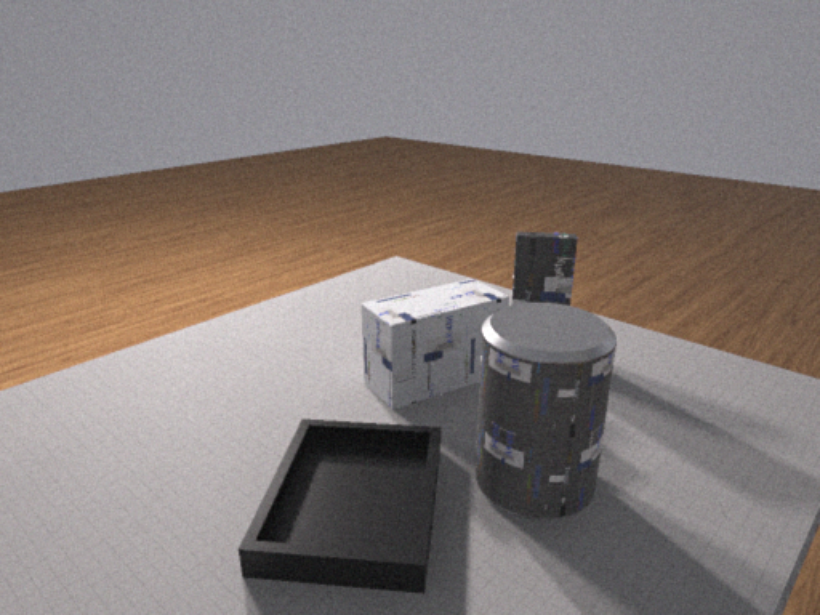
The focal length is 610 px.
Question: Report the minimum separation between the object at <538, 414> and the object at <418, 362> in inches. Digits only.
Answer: 3

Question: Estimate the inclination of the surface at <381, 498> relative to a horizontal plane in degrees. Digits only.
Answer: 0

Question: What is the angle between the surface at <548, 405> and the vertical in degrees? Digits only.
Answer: 0

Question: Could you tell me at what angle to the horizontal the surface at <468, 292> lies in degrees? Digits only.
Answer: 0

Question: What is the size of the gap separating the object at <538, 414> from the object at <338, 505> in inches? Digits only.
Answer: 1

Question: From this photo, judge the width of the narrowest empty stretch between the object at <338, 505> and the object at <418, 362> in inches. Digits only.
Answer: 2

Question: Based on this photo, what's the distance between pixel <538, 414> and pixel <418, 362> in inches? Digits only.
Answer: 6

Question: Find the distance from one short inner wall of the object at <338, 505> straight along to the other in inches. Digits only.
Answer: 4

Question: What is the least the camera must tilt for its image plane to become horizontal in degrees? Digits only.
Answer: 67

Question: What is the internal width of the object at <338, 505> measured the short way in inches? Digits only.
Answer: 3

